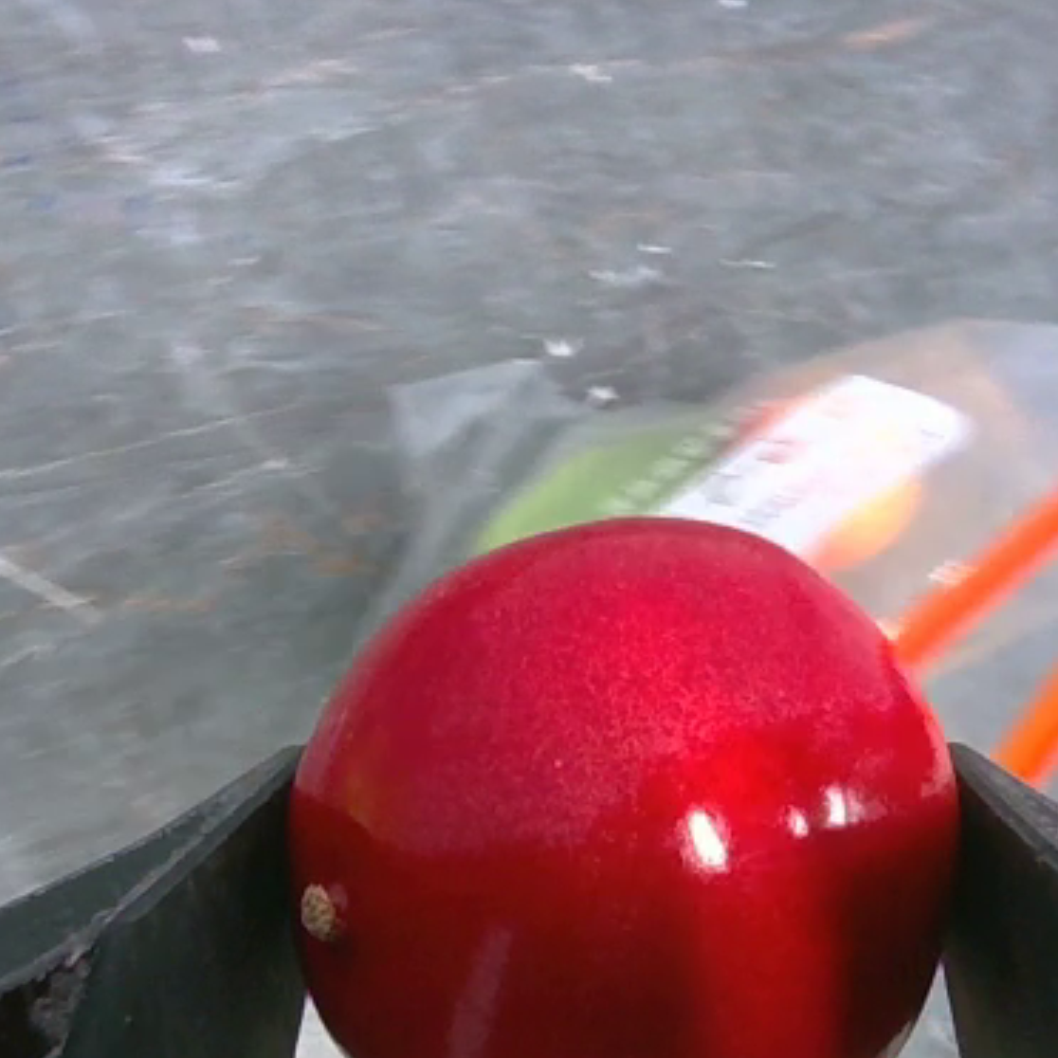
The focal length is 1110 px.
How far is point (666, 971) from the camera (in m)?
0.101
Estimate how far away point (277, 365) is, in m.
0.368
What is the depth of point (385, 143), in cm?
40.3
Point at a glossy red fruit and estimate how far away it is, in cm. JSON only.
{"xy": [627, 766], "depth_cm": 10.2}
